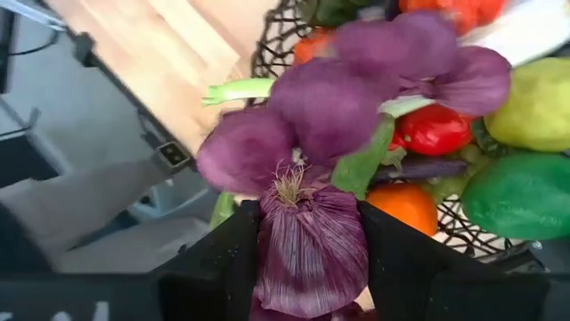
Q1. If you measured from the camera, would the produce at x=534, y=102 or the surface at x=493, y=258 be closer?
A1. The produce at x=534, y=102 is the nearer one.

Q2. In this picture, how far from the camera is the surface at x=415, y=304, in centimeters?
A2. Its depth is about 6.7 centimeters.

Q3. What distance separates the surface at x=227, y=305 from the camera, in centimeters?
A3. It's roughly 6.2 centimeters from the lens.

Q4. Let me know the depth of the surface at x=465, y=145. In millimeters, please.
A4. Roughly 267 millimeters.

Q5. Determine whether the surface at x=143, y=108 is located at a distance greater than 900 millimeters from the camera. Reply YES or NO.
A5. NO

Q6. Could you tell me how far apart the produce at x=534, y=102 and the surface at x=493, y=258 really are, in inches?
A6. The distance is about 9.5 inches.

